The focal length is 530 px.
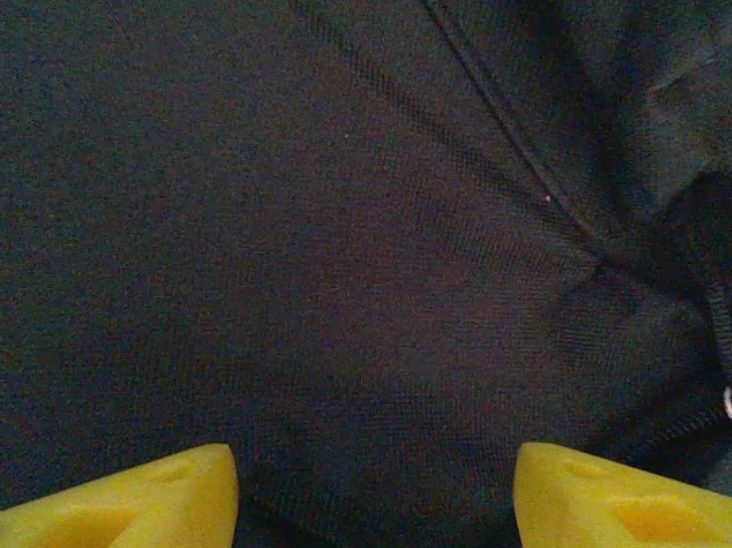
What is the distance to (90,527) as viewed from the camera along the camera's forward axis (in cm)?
7.2

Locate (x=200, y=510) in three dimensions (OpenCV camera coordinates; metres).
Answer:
(-0.024, 0.034, 0.077)

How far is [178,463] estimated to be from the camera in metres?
0.083

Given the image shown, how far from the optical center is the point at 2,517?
6.8 centimetres

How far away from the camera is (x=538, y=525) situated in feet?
0.272

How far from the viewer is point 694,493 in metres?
0.071

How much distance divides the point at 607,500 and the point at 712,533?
1.2cm

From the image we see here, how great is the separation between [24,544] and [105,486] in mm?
14

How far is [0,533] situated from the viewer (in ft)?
0.211

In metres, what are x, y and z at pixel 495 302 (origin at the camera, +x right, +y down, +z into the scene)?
(0.030, 0.007, 0.125)

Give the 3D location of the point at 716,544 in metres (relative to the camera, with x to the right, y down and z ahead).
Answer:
(0.040, 0.031, 0.060)

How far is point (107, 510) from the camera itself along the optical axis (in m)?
0.072

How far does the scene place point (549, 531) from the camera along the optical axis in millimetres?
78

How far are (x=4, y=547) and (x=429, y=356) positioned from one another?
0.084 metres

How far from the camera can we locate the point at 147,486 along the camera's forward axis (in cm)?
7.5
